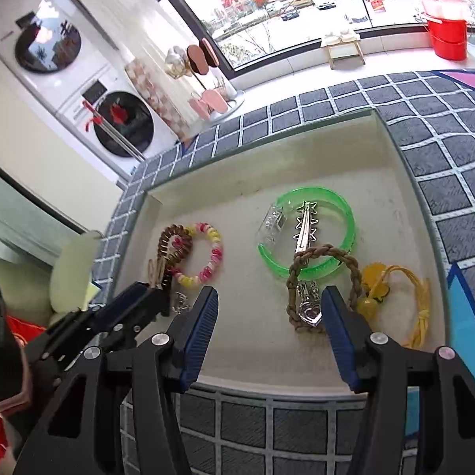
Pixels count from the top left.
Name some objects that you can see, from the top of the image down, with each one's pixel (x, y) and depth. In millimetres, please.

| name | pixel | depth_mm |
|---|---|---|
| small wooden stool | [342, 49] | 1258 |
| white washing machine | [110, 92] | 1150 |
| green bracelet | [290, 200] | 196 |
| brown braided bracelet | [173, 254] | 228 |
| colorful beaded bracelet | [208, 271] | 205 |
| yellow hair tie | [380, 287] | 139 |
| white shallow box | [254, 346] | 161 |

